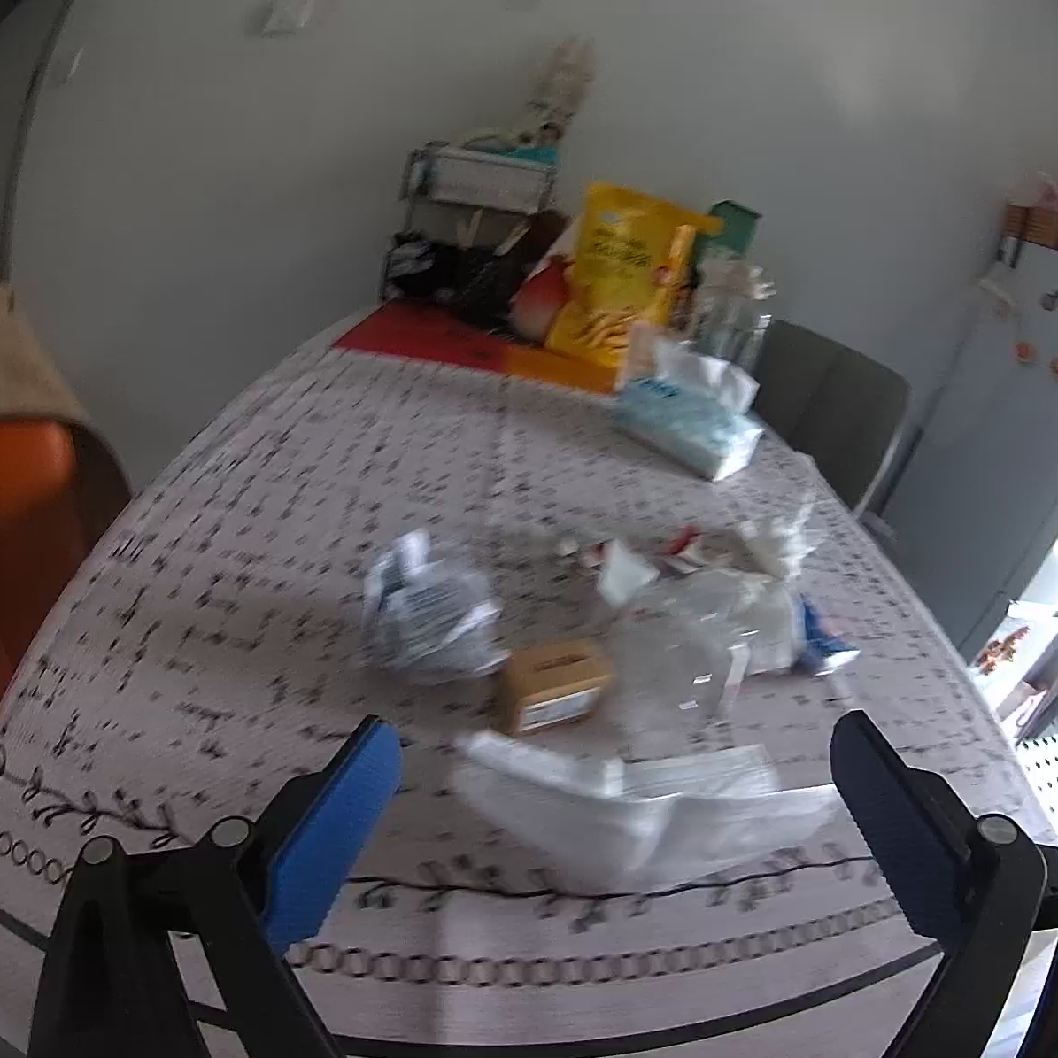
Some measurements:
Quick one: in the image, is the crumpled paper ball right of the white plastic bag at pixel x=648, y=811 or left of it?
[1] right [2] left
2
i want the small brown box at pixel x=554, y=687 where the crumpled paper ball at pixel x=426, y=612 is. how far left/right, up/down and forward/back in camera terms?
[1] 0.05 m to the right, 0.03 m down, 0.01 m back [2] 0.05 m to the left, 0.03 m down, 0.01 m back [3] 0.05 m to the left, 0.03 m up, 0.01 m back [4] 0.05 m to the right, 0.03 m up, 0.01 m back
3
The white plastic bag at pixel x=648, y=811 is the goal: which vertical direction on screen gets the crumpled paper ball there?
[1] down [2] up
1
